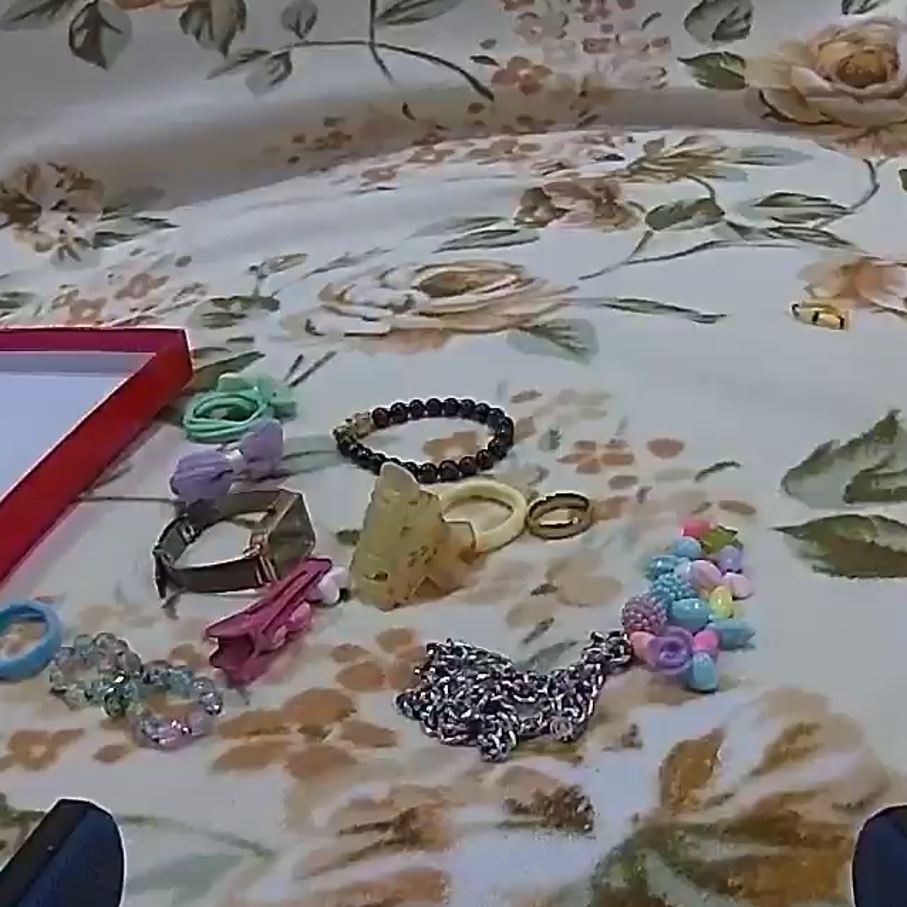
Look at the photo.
[request] If the camera rolled a full turn around its lens axis, which side of the image would the pink clip near 248,641 be on, left or right?
[reply] Left
[request] Using only one horizontal arrow key, which one, right or left, walks a crosshair from the pink clip near 248,641 onto the yellow clip near 405,550?
[reply] Right
